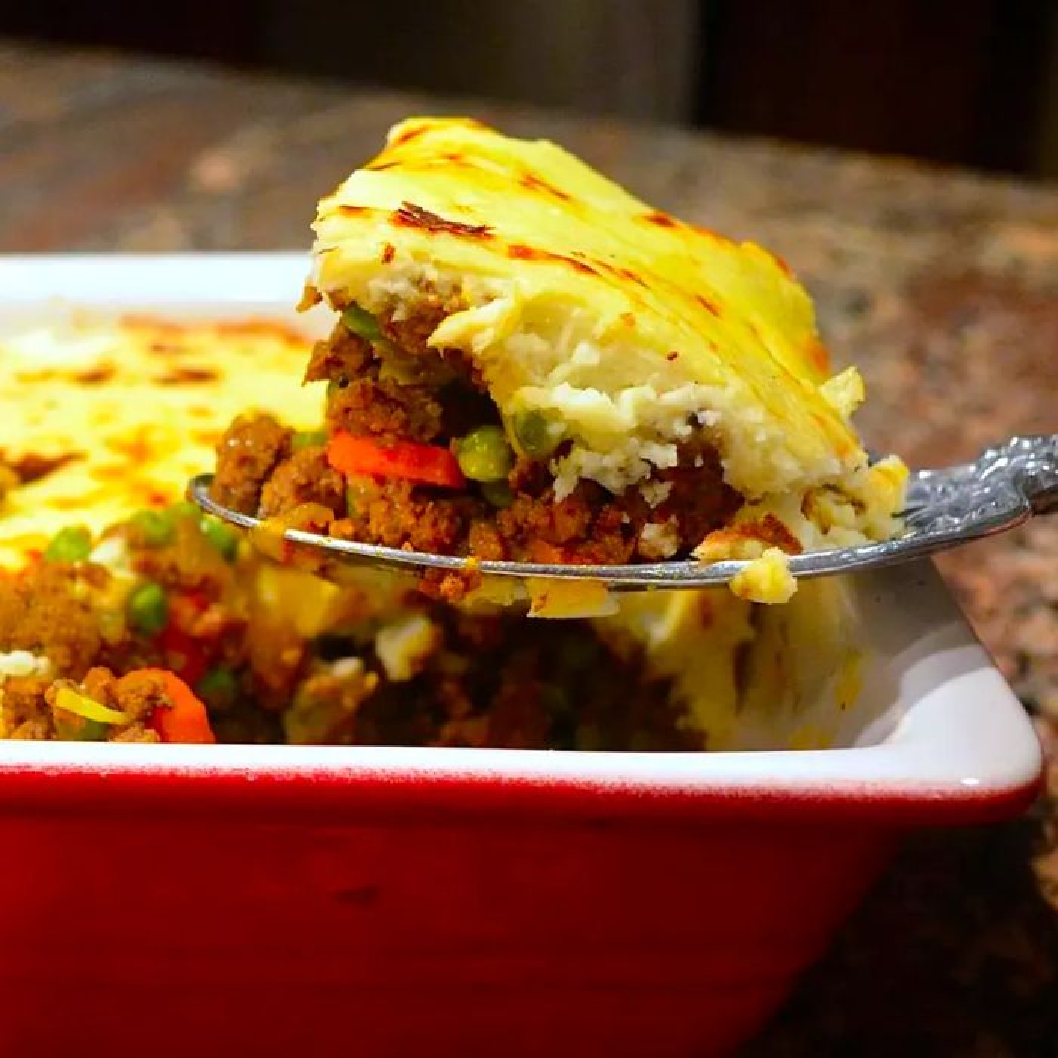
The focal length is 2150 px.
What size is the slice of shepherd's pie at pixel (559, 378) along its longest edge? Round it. 9 cm.
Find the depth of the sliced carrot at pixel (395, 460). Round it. 31 cm.
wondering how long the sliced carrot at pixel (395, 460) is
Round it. 2 cm.
